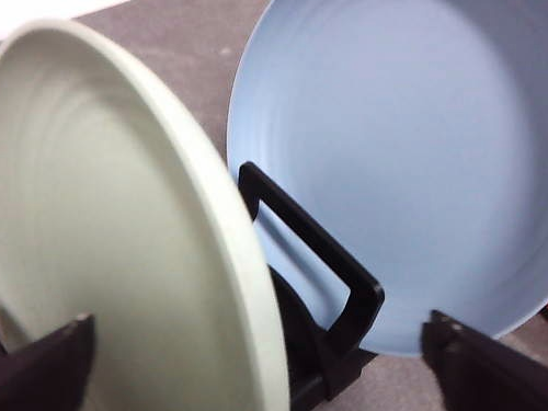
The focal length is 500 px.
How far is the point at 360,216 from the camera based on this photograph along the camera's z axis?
0.874 ft

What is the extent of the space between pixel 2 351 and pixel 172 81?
304mm

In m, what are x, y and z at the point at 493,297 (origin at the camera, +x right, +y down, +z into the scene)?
(0.095, 0.040, 0.217)

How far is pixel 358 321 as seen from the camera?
0.239 meters

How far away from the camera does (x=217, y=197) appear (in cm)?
12.4

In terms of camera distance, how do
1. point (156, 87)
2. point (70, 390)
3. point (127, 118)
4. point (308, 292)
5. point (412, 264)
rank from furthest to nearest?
point (308, 292)
point (412, 264)
point (127, 118)
point (156, 87)
point (70, 390)

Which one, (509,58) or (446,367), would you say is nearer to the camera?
(446,367)

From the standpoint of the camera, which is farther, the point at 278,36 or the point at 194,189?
the point at 278,36

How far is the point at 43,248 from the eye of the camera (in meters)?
0.223

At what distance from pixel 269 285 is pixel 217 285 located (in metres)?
0.029

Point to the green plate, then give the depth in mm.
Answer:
(111, 284), 193 mm

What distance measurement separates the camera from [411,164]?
247 mm

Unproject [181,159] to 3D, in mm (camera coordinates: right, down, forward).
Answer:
(-24, -12, 130)

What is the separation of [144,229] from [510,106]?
0.520ft

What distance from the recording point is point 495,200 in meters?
0.220

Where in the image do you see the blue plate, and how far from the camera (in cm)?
[419, 151], 24.4 cm

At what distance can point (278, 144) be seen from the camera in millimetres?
294

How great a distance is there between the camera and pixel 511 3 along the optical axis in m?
0.202

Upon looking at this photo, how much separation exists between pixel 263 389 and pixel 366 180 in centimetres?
16.7
